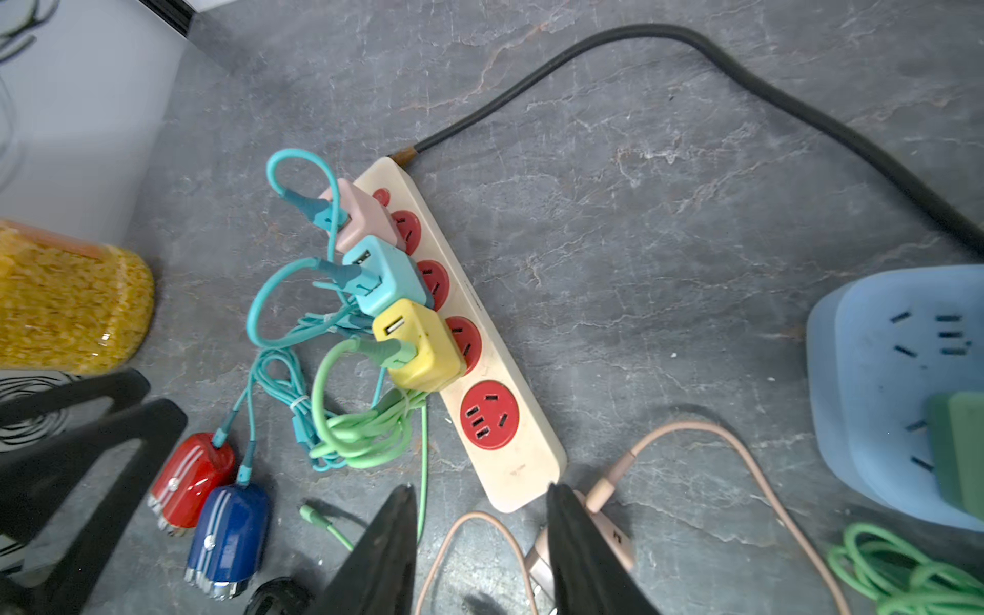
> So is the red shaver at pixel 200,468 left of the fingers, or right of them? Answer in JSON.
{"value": "left"}
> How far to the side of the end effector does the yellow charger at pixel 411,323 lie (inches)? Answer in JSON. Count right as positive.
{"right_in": -1.4}
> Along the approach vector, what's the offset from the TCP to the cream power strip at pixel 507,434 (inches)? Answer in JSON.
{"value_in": 3.3}
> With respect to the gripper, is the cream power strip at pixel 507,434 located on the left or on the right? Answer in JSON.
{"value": "right"}
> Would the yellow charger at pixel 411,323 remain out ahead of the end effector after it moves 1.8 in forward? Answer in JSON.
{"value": true}
